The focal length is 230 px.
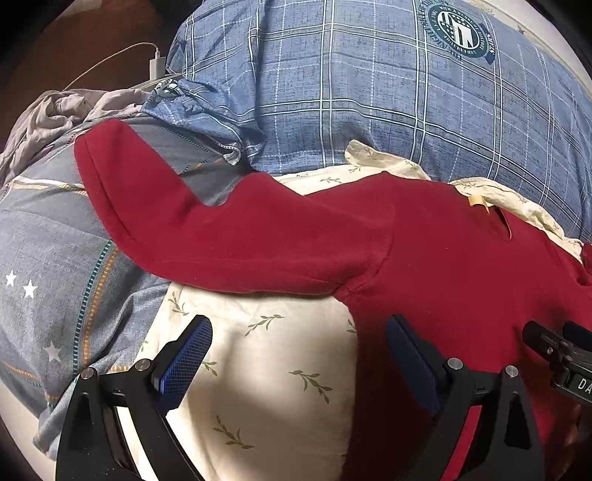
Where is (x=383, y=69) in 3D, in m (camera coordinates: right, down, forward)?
(0.138, -0.296, 0.268)

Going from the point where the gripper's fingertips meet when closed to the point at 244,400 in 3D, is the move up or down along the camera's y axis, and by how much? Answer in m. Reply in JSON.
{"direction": "down", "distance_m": 0.056}

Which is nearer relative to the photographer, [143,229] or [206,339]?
[206,339]

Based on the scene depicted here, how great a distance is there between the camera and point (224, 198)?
310mm

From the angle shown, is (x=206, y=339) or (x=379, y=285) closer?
(x=206, y=339)

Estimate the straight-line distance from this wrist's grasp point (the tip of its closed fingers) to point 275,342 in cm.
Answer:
3.2

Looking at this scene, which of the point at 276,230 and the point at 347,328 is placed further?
the point at 276,230

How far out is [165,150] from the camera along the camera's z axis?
26.2cm

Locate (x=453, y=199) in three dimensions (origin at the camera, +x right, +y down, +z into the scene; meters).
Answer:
(0.206, -0.069, 0.253)

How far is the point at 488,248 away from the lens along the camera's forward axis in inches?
7.14

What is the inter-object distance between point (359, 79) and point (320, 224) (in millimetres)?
287

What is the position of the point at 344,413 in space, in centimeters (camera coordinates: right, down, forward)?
(2.7, 9.5, 11.0)

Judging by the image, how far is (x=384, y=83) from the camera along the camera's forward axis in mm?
279

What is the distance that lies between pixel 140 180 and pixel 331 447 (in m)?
0.291

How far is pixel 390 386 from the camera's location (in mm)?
113

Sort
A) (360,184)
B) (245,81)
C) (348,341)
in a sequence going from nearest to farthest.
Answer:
(348,341) → (360,184) → (245,81)

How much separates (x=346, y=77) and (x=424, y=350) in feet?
1.278

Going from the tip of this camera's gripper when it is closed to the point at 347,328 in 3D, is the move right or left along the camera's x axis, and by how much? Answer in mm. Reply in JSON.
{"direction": "right", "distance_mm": 33}

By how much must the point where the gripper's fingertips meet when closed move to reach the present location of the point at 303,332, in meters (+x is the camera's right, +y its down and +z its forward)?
(0.004, 0.019, 0.018)

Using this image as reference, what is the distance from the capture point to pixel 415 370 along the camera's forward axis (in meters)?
0.077

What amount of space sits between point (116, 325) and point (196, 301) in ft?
0.296

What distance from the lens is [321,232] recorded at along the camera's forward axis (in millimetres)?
182

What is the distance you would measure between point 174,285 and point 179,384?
12.8 cm

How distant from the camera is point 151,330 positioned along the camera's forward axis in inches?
5.87

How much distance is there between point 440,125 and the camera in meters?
0.278

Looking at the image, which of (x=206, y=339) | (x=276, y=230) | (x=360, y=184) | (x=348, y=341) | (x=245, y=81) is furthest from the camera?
(x=245, y=81)

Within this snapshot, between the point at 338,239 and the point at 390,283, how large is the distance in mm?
52
